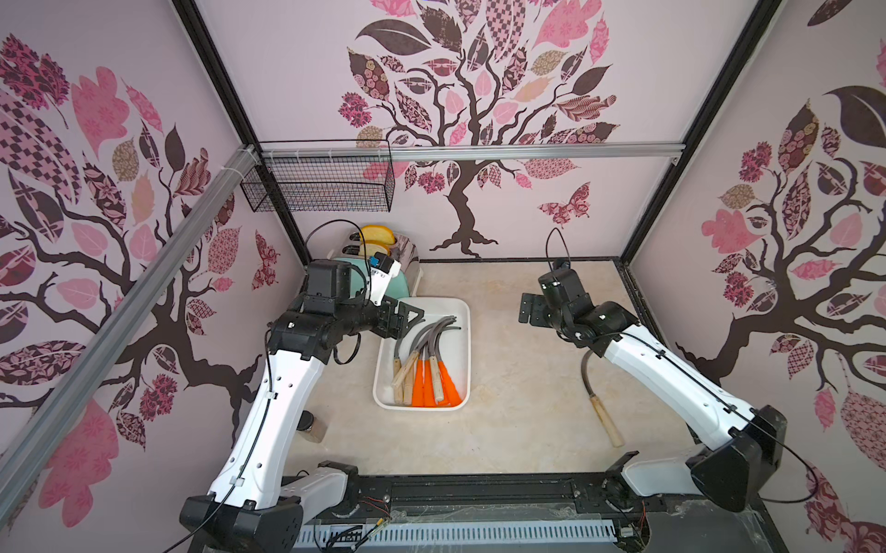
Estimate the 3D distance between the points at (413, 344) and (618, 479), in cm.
59.9
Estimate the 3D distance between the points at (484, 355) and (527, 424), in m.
0.223
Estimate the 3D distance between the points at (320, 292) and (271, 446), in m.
0.215
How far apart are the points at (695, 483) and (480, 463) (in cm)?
46.2
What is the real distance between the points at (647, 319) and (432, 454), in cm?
82.7
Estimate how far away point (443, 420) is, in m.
0.874
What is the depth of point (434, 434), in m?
0.860
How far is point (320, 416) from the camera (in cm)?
88.7
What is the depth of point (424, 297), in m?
1.119
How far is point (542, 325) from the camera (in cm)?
71.1
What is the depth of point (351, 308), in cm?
56.9
